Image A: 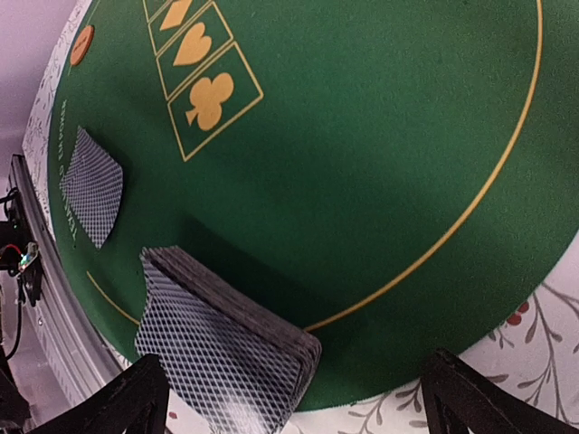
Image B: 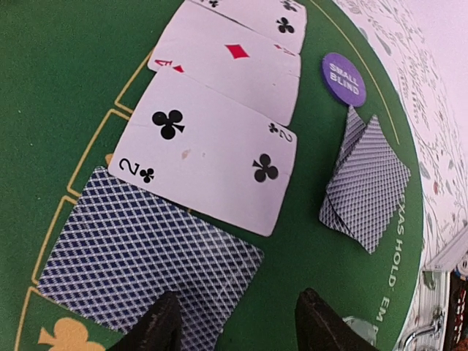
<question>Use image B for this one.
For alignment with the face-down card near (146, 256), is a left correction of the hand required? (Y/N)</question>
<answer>Y</answer>
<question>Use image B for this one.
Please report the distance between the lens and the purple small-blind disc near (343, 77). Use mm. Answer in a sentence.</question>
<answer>It's about 167 mm away.</answer>
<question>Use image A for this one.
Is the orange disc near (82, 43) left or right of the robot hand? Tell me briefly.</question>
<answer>Left.</answer>
